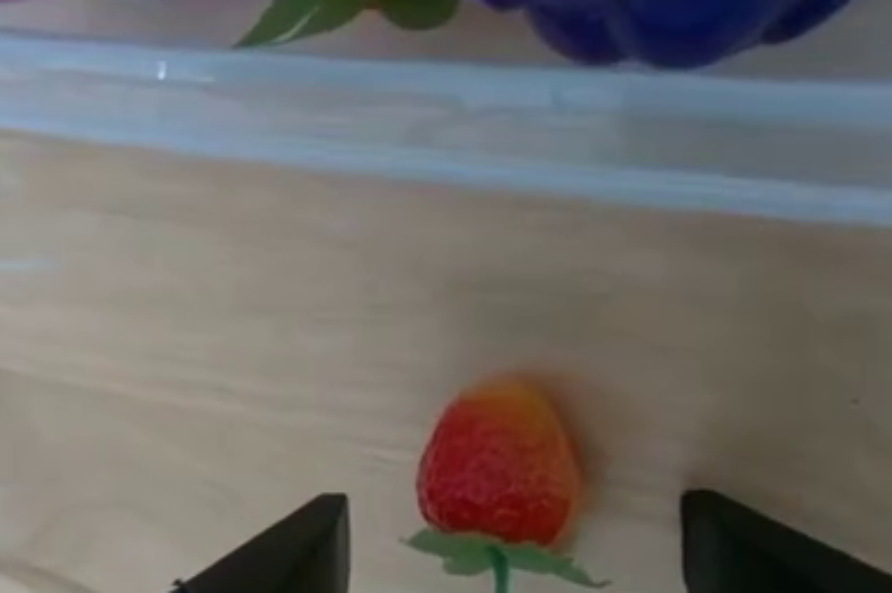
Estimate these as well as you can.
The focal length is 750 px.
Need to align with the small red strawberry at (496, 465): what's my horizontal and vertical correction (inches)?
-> 0.1 inches left, then 0.5 inches up
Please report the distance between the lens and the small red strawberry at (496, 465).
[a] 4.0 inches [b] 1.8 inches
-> [a]
